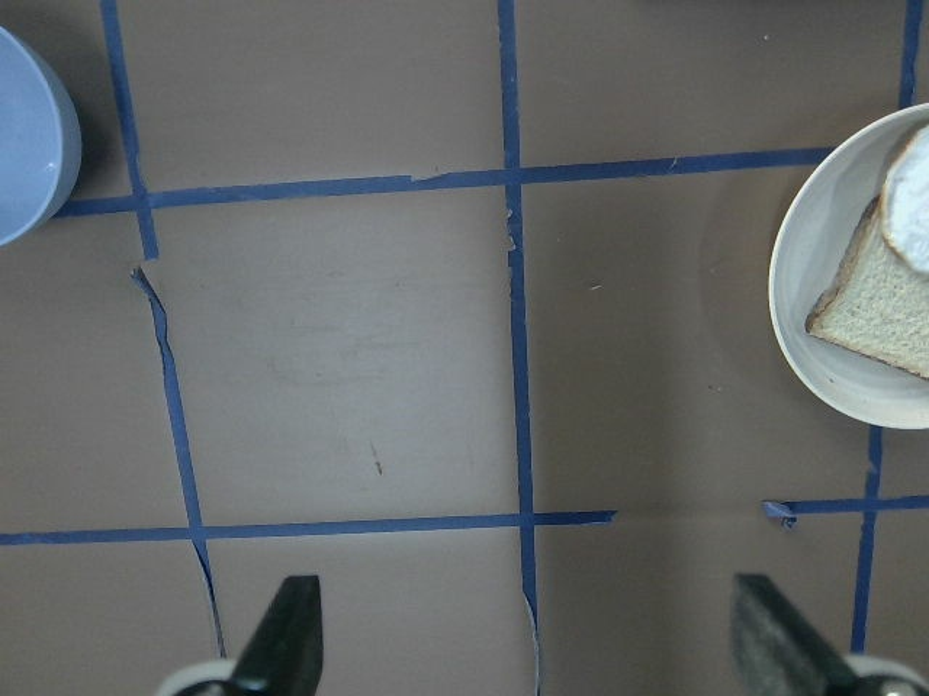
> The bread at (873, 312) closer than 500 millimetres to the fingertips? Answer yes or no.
yes
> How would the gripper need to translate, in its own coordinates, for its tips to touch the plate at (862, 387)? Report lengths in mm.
245 millimetres right, then 1 millimetre up, then 286 millimetres forward
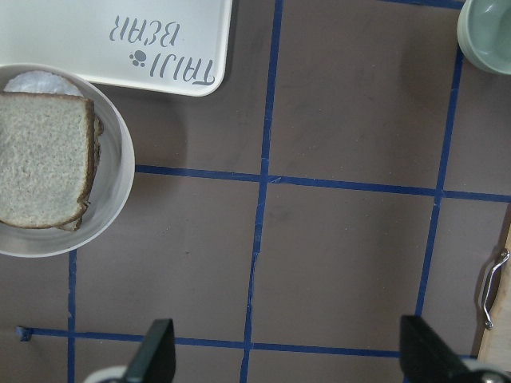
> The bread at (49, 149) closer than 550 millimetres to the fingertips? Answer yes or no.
yes
